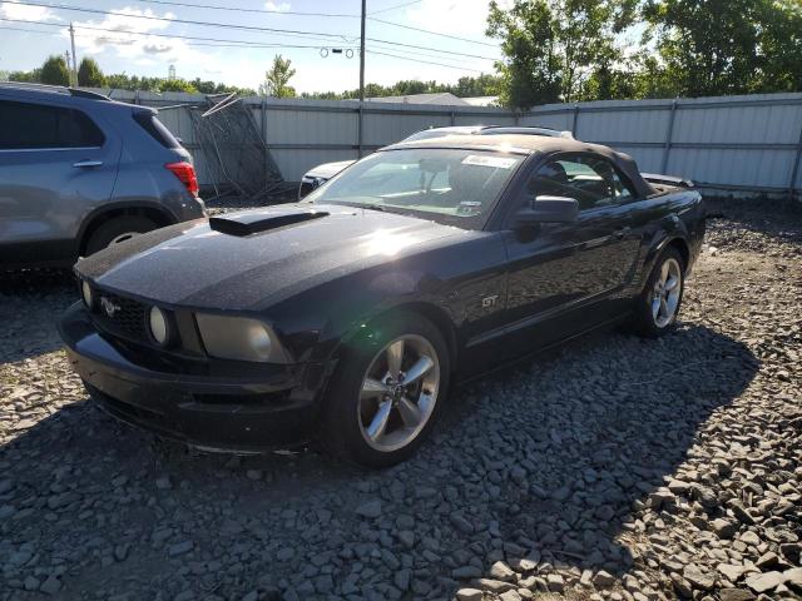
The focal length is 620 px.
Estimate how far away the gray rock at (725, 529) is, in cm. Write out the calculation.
Edges: (710, 524), (736, 524)
Physical size ≈ 11.0 cm
Size in the image = 736 - 710 = 26 px
Depth = focal length × physical size / size in the image = 620 × 11.0 / 26 = 262.3 cm
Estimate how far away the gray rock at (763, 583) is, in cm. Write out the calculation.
Edges: (746, 583), (785, 578)
Physical size ≈ 14.9 cm
Size in the image = √((785 - 746)² + (583 - 578)²) = 39 px
Depth = focal length × physical size / size in the image = 620 × 14.9 / 39 = 236.9 cm
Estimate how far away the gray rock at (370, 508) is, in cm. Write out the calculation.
Edges: (355, 510), (381, 510)
Physical size ≈ 10.9 cm
Size in the image = 381 - 355 = 26 px
Depth = focal length × physical size / size in the image = 620 × 10.9 / 26 = 259.9 cm
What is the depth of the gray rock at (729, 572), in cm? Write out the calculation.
Edges: (716, 569), (744, 572)
Physical size ≈ 10.9 cm
Size in the image = √((744 - 716)² + (572 - 569)²) = 28 px
Depth = focal length × physical size / size in the image = 620 × 10.9 / 28 = 241.4 cm
